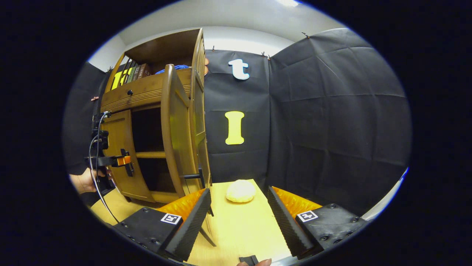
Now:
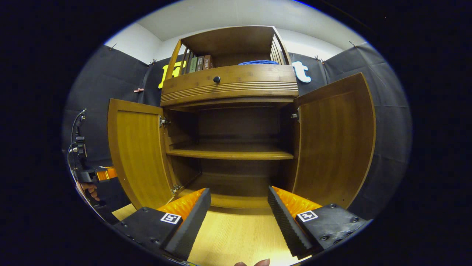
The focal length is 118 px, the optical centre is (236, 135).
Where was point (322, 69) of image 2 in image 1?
[267, 65]
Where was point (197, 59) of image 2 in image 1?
[135, 68]
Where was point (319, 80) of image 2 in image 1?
[261, 76]
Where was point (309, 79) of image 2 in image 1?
[247, 76]
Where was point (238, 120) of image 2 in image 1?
hidden
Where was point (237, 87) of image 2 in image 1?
[143, 97]
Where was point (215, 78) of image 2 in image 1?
[128, 91]
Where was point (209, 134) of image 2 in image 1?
[144, 136]
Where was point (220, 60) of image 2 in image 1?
[157, 66]
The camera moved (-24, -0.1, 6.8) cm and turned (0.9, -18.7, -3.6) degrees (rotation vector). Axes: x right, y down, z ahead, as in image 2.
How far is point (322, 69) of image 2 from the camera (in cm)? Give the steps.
Match in image 1: (267, 65)
Lens distortion: too large to triangulate
Depth by eye ~ 85.3 cm
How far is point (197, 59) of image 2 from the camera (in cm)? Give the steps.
Match in image 1: (135, 68)
Lens distortion: too large to triangulate
Depth by eye ~ 60.4 cm
